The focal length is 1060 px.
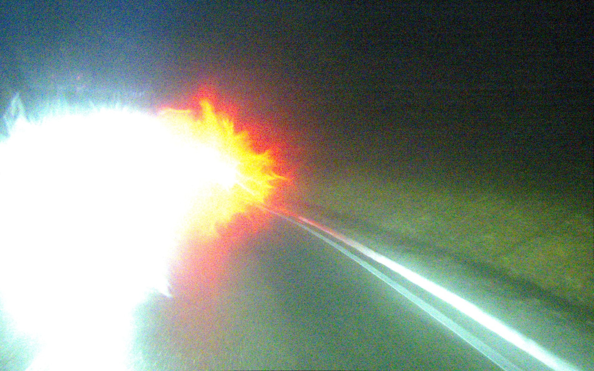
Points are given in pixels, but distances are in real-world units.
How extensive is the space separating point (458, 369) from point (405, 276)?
5869 mm

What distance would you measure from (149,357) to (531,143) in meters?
14.9

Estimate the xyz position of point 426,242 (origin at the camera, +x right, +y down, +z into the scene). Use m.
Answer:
(2.34, 1.07, 18.85)

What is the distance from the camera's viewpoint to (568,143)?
66.0ft

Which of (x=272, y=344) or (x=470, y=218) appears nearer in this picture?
(x=272, y=344)

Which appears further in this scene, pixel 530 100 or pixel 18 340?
pixel 530 100

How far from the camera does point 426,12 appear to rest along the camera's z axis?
31.5 meters

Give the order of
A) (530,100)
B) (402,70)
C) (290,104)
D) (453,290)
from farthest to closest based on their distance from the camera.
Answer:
(290,104)
(402,70)
(530,100)
(453,290)

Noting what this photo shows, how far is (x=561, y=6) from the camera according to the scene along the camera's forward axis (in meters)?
22.4

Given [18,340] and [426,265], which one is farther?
[426,265]

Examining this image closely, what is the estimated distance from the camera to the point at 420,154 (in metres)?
30.3

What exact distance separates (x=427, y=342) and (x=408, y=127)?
27767 mm

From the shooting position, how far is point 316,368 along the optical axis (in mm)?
8146

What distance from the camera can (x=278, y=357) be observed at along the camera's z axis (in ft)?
28.0

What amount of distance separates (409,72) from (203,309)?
26571 mm

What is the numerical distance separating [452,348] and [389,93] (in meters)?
30.8

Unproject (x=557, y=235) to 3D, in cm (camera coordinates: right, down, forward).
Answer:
(362, 73, 1462)

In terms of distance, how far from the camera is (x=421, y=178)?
86.3 feet

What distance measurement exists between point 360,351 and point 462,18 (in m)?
21.8

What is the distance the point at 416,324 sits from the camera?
405 inches

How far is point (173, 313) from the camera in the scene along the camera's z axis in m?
10.7

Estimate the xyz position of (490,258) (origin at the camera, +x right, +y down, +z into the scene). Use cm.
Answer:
(292, 114, 1587)

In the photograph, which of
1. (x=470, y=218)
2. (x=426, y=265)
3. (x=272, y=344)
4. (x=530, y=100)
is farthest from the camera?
(x=530, y=100)
